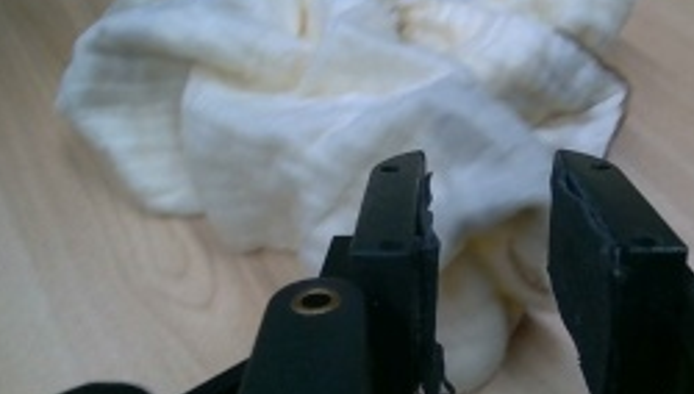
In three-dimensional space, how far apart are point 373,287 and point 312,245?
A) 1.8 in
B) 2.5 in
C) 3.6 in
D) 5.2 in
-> C)
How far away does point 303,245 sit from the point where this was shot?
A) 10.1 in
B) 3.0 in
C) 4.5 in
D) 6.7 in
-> D)
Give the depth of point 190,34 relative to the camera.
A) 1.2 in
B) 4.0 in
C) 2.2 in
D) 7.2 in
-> D)
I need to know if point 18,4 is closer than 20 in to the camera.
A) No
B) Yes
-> B)
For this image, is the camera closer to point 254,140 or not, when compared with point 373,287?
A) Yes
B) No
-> B)
